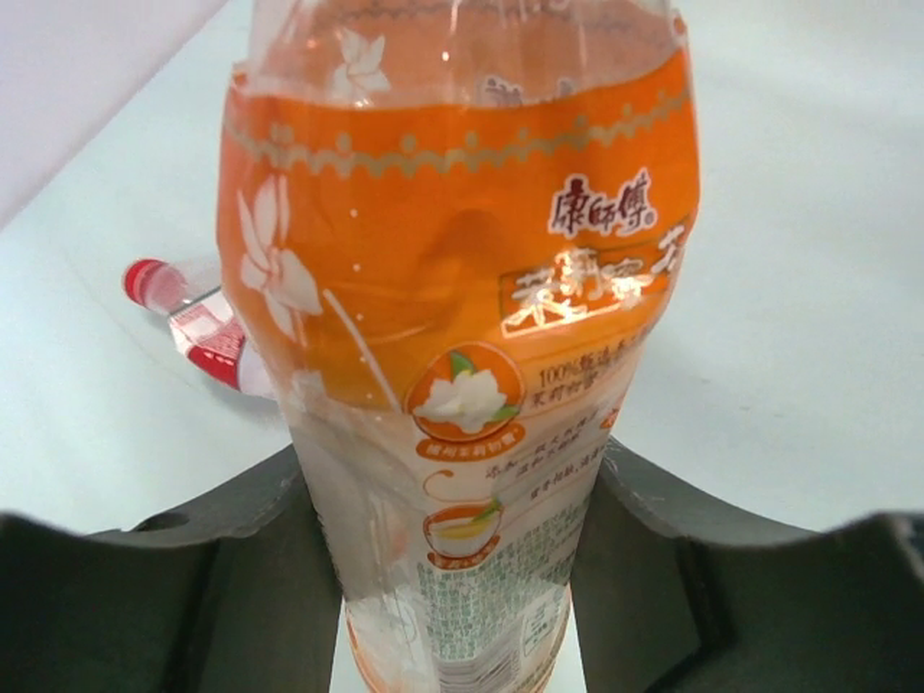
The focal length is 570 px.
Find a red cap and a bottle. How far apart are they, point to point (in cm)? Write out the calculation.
Red cap: pixel (136, 280), depth ≈ 36.7 cm
Bottle: pixel (181, 289), depth ≈ 39.4 cm
Offset across the image ≈ 1.6 cm
Depth offset = 39.4 − 36.7 = 2.7 cm
Distance = √(offset across the image² + depth offset²) = √(1.6² + 2.7²) = 3.1 cm
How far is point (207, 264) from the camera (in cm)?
40.9
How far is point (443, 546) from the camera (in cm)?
8.4
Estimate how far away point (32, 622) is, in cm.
4.1
